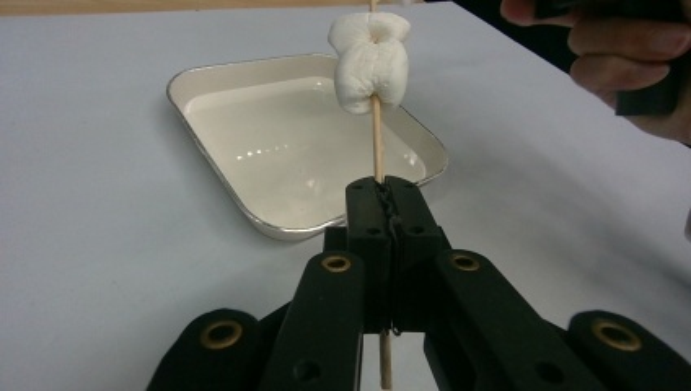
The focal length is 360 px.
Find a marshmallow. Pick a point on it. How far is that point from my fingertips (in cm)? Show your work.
Where the fingertips would meet: pixel (375, 219), depth ≈ 11.4 cm
Marshmallow: pixel (367, 35), depth ≈ 14.9 cm
Forward = object depth - fingertip depth = 14.9 - 11.4 = 3.5 cm
Right of the fingertips ≈ 0.0 cm
Down from the fingertips ≈ -7.6 cm
Straight-line distance = √(forward² + right² + down²) = √(3.5² + 0.0² + (-7.6)²) = 8.4 cm
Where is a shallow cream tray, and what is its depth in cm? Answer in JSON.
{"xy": [286, 147], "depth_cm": 23.8}
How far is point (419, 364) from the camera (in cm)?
16.5
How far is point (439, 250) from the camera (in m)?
0.08
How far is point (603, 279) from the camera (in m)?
0.23
